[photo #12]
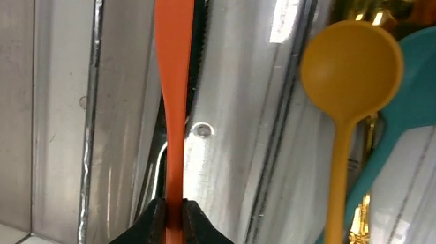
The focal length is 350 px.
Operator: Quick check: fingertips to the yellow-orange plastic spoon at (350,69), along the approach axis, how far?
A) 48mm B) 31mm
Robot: A)
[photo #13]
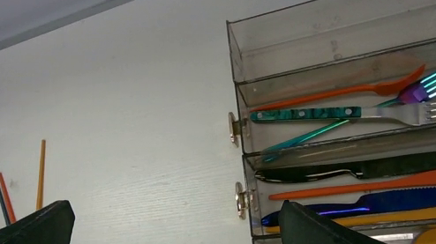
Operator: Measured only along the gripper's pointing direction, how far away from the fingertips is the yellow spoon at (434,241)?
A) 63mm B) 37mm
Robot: A)
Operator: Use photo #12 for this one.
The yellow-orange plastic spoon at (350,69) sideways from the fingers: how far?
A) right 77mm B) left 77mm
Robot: A)
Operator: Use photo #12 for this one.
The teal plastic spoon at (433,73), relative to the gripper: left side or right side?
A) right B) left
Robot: A)
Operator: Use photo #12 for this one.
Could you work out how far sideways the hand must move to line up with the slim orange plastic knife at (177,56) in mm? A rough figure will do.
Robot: Right 1mm
